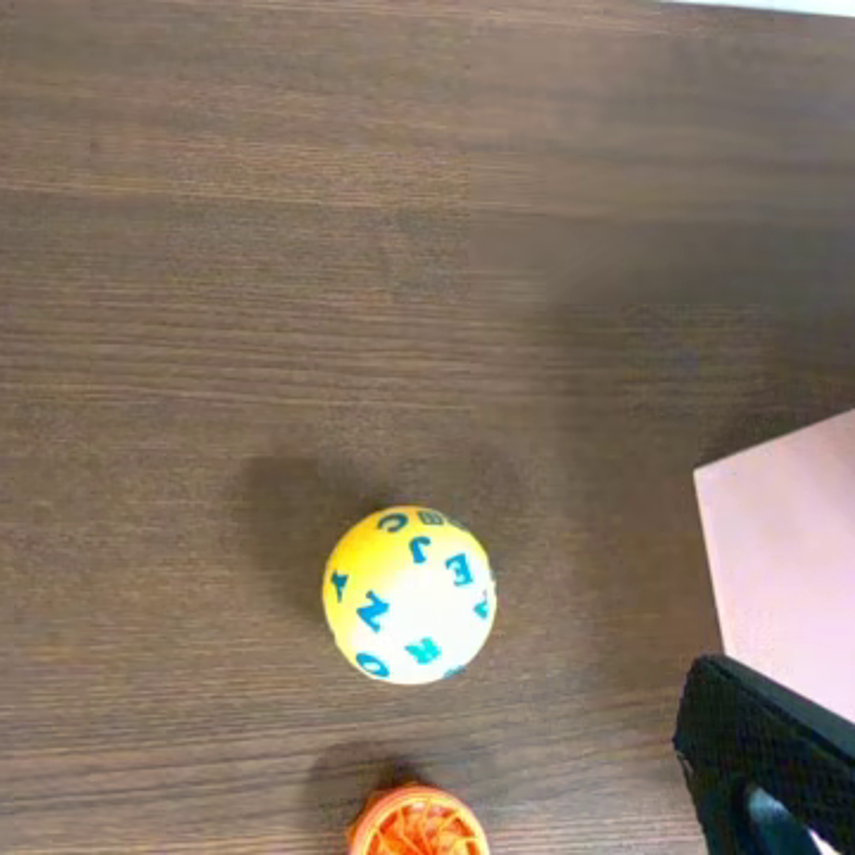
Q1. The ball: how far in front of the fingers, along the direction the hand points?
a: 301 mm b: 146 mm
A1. b: 146 mm

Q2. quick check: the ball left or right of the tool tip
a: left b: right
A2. b: right

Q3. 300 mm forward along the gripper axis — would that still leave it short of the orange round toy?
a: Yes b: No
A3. b: No

